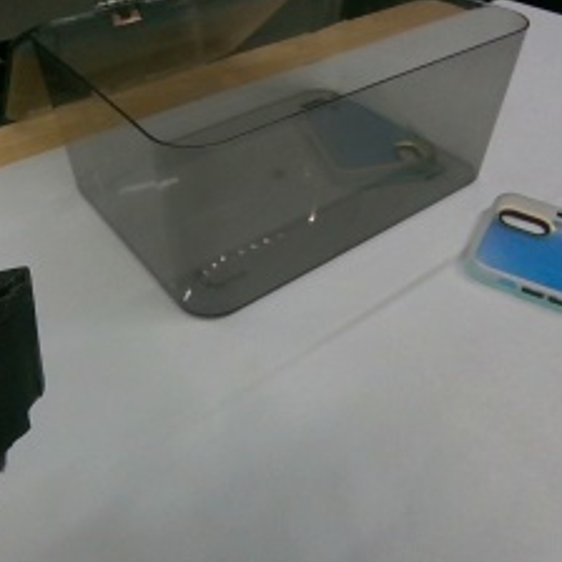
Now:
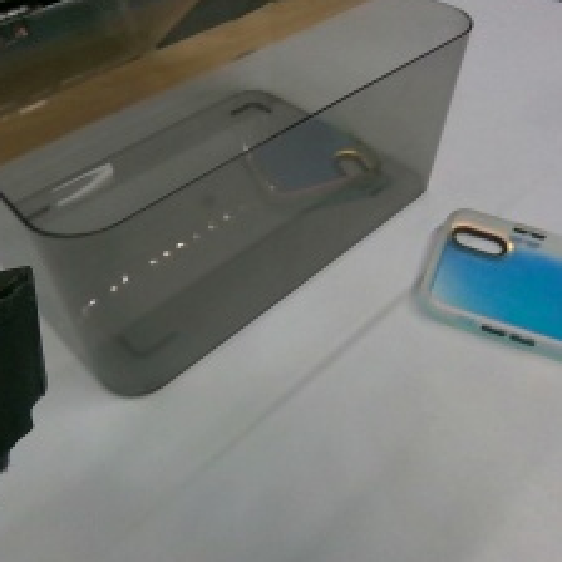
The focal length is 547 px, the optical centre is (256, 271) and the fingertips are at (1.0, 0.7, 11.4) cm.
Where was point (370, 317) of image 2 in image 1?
[419, 275]
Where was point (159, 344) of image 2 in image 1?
[230, 279]
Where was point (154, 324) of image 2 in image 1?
[227, 263]
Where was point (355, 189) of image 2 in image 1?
[411, 173]
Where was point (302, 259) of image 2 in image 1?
[360, 223]
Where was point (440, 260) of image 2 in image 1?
[486, 234]
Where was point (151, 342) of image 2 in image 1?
[224, 277]
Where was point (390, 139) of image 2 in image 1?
[445, 134]
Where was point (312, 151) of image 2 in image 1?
[373, 138]
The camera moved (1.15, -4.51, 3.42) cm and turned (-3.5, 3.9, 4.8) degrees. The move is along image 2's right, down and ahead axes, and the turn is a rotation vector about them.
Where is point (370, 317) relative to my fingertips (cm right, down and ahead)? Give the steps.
In image 1: (419, 275)
Lens distortion: small
Corrected for the turn = (419, 275) rotated by (3.5, -3.9, -4.8) degrees = (378, 230)
Parallax in y = 230 − 317 = -87 px
Pixels from centre = 230 − 271 = -41 px
Depth = (focal length × move down − pixels from centre × move ahead) / parallax = (547 × (-4.51) − (-41) × 3.42) / (-87) = (-2466.97 − (-140.22)) / (-87) = -2326.75 / (-87) = 26.7 cm
Right of the camera = (x − centre x) × depth / focal length = (370 − 256) × 26.7 / 547 = 5.6 cm
Down from the camera = (y − centre y) × depth / focal length = (317 − 271) × 26.7 / 547 = 2.2 cm
Offset = (right, down, depth) − fingertips = (5.6, 2.2, 26.7) − (1.0, 0.7, 11.4) = (4.6, 1.5, 15.3) cm
Between the fingers? no
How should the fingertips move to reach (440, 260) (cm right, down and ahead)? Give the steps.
In image 1: (486, 234)
Lens distortion: small
Corrected for the turn = (486, 234) rotated by (3.5, -3.9, -4.8) degrees = (440, 184)
Parallax in y = 184 − 260 = -76 px
Pixels from centre = 184 − 271 = -87 px
Depth = (focal length × move down − pixels from centre × move ahead) / parallax = (547 × (-4.51) − (-87) × 3.42) / (-76) = (-2466.97 − (-297.54)) / (-76) = -2169.43 / (-76) = 28.5 cm
Right of the camera = (x − centre x) × depth / focal length = (440 − 256) × 28.5 / 547 = 9.6 cm
Down from the camera = (y − centre y) × depth / focal length = (260 − 271) × 28.5 / 547 = -0.6 cm
Offset = (right, down, depth) − fingertips = (9.6, -0.6, 28.5) − (1.0, 0.7, 11.4) = (8.6, -1.3, 17.1) cm
Between the fingers? no
